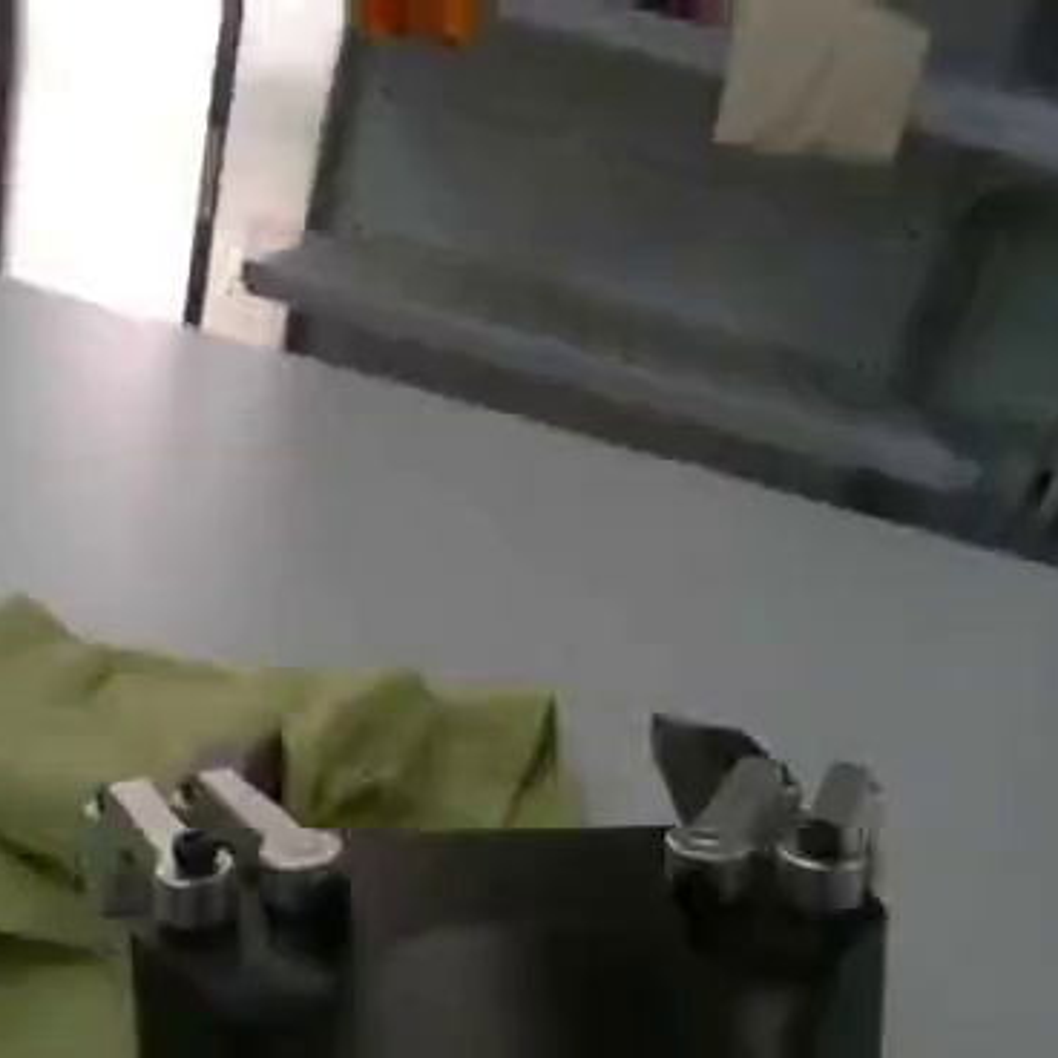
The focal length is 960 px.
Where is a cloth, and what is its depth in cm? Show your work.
Pixel: (829, 56)
Opposite edges: (727, 69), (916, 85)
Apparent span = sqrt((916 - 727)^2 + (85 - 69)^2) = 190 px
Physical span: about 19.5 cm
Distance = focal length * physical span / apparent span = 960 * 19.5 / 190 = 98.5 cm
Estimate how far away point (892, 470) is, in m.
1.13
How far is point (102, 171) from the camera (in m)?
1.74
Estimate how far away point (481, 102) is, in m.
1.38
